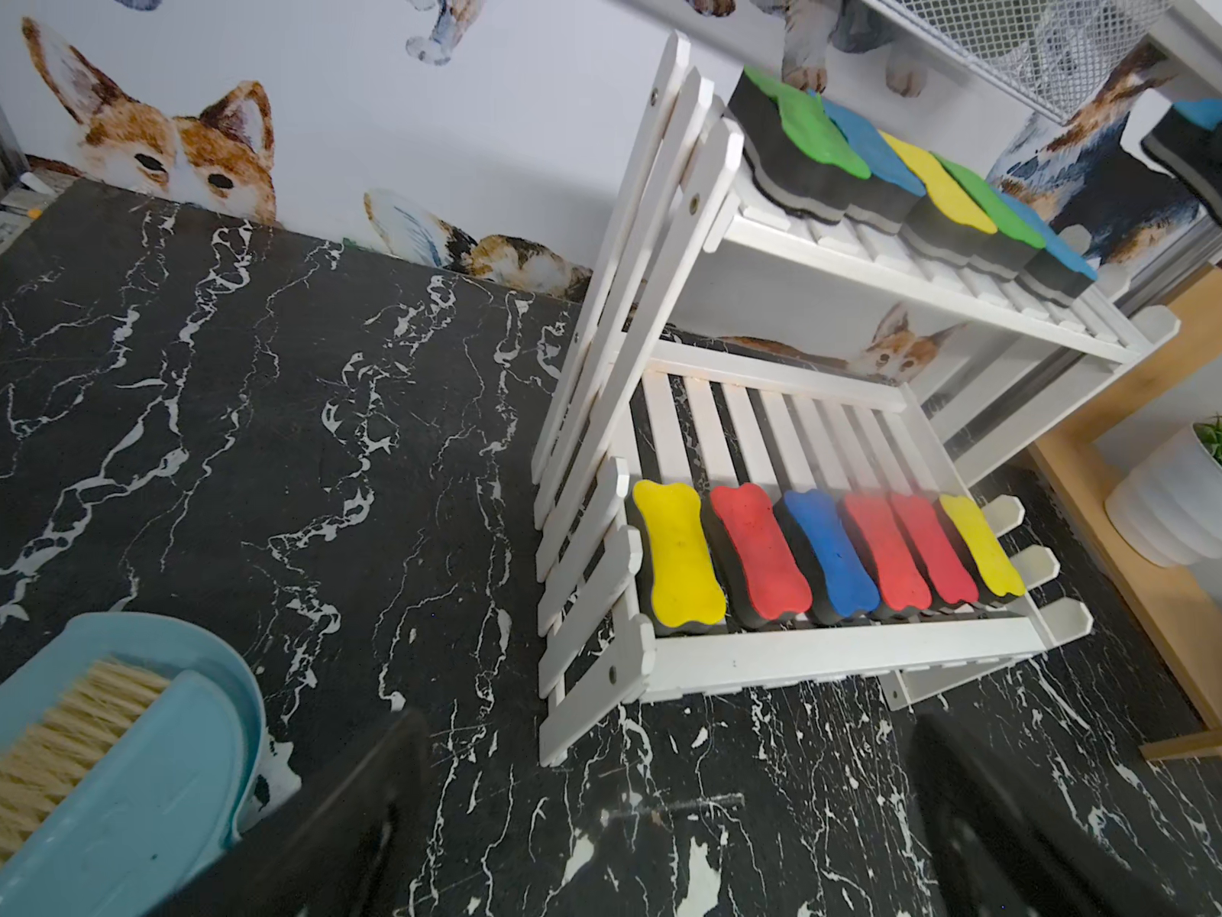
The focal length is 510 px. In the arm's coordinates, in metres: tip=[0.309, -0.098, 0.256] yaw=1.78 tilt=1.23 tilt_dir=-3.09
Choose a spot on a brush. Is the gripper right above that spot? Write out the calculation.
Brush: at (115, 754)
Going straight down, the gripper lands at: (481, 864)
Offset right in the image: about -0.168 m
Offset up in the image: about 0.029 m
Image right, in the arm's axes = (cos(yaw), sin(yaw)) = (cos(1.78), sin(1.78)) = (-0.208, 0.978)
Image up, in the arm's axes = (-sin(yaw), cos(yaw)) = (-0.978, -0.208)
Move = offset right * image right + offset up * image up = -0.168 * (-0.208, 0.978) + 0.029 * (-0.978, -0.208) = (0.007, -0.170) m
Goal = tip + move = (0.309, -0.098) + (0.007, -0.170) = (0.316, -0.268) m
Distance to move = sqrt(0.007^2 + (-0.170)^2) = 0.170 m
Lined up (within 0.02 m)? 0.170 >= 0.02, so no
